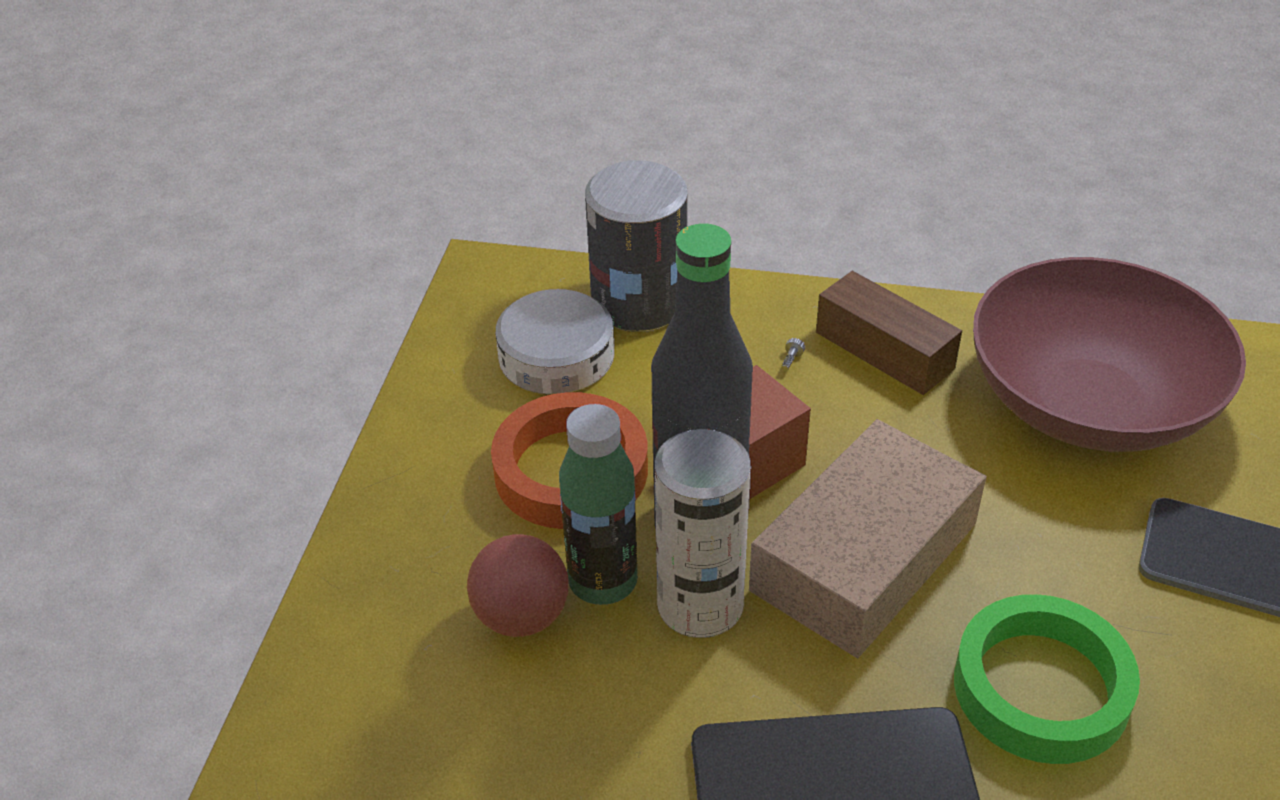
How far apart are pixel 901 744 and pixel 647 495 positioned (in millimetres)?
244

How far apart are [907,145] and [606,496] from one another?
82.94 inches

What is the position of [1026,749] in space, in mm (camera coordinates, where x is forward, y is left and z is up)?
(781, -216, -195)

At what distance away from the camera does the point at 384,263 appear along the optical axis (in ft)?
8.28

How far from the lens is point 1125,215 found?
2582 mm

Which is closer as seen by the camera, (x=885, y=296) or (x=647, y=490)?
(x=647, y=490)

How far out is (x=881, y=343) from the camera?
1003 millimetres

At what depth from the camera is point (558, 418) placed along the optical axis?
97.1cm

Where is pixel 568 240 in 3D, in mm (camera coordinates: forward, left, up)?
(2562, 131, 292)

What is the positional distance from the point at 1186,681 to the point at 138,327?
6.574 ft

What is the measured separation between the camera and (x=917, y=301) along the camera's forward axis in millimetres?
1075

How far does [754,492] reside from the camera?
0.93 m

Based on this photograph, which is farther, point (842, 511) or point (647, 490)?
point (647, 490)

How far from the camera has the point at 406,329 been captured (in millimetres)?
2393

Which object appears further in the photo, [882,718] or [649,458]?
[649,458]

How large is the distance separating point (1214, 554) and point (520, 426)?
456 millimetres

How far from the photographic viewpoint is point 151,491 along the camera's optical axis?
2.13 metres
